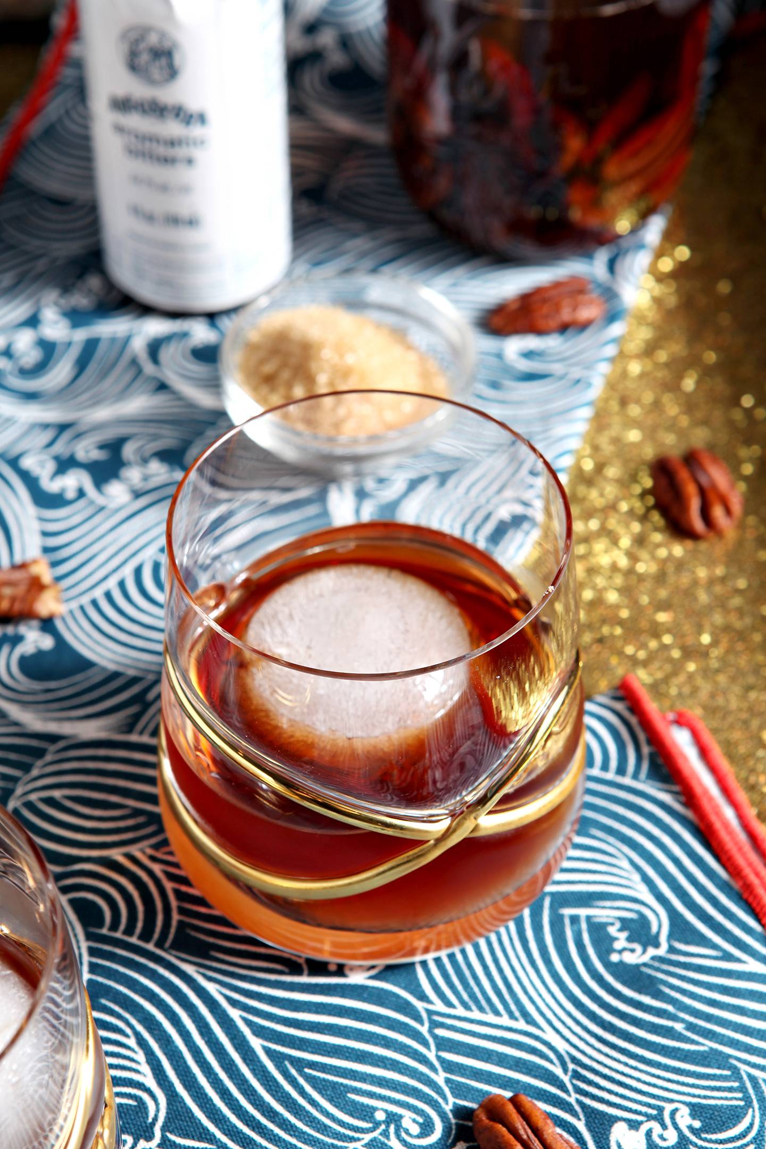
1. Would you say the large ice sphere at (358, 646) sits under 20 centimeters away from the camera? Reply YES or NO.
NO.
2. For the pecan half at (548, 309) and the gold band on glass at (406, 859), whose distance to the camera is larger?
The pecan half.
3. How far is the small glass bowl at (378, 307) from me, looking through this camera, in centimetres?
55.0 centimeters.
